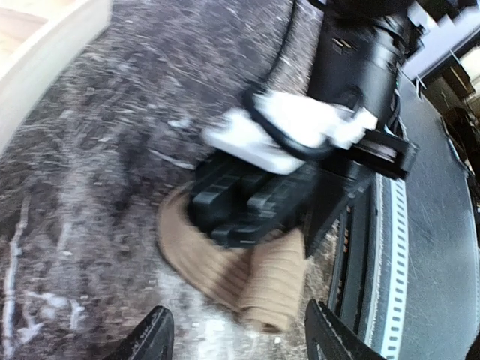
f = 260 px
**Project the fingertip-to-pale wooden tray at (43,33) vector onto the approach axis: how long is it (meters)?**
About 0.092 metres

**L/R offset to the plain tan ribbed sock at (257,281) from the tips (meters)?**
0.011 metres right

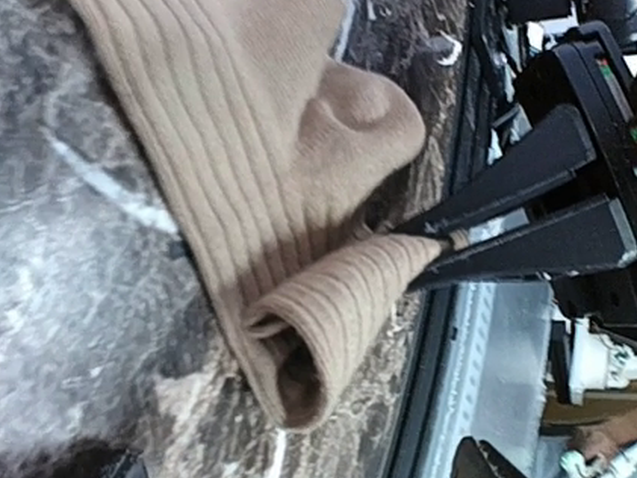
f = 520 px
**Project the fingertip-to-plain tan ribbed sock vector onto the approach axis: how long is it (meters)?**
About 0.061 metres

**L/R offset to the plain tan ribbed sock from the tips (meters)?**
0.008 metres left

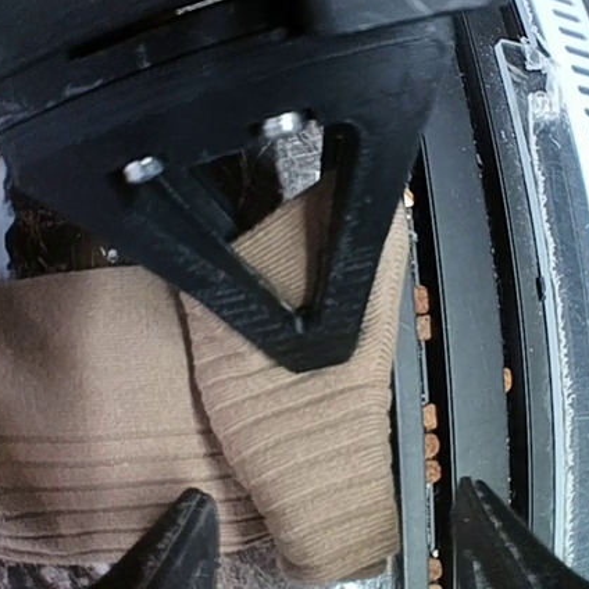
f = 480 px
**Project the fingertip-to-plain tan ribbed sock at (56,425) vector onto the approach axis: how long is it (meters)?**
About 0.015 metres

**L/R offset to the plain tan ribbed sock at (56,425) from the tips (meters)?**
0.071 metres left

